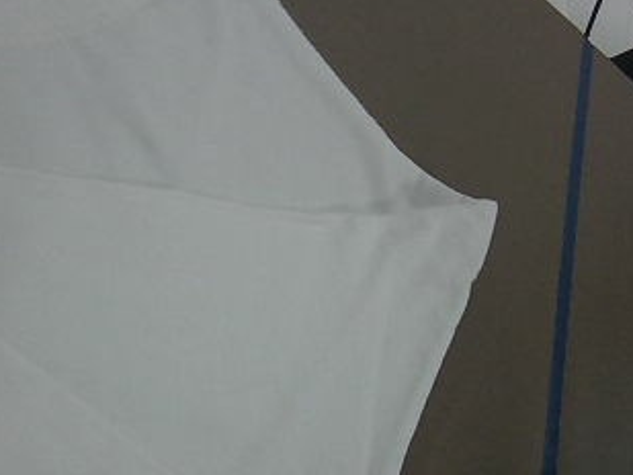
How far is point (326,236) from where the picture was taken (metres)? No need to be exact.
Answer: approximately 0.38 m
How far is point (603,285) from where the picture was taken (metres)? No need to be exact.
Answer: approximately 0.52 m
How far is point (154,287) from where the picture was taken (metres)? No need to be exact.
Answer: approximately 0.32 m
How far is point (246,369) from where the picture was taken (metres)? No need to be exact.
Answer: approximately 0.34 m
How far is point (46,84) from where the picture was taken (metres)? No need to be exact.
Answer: approximately 0.32 m
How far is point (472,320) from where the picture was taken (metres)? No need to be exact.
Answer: approximately 0.43 m
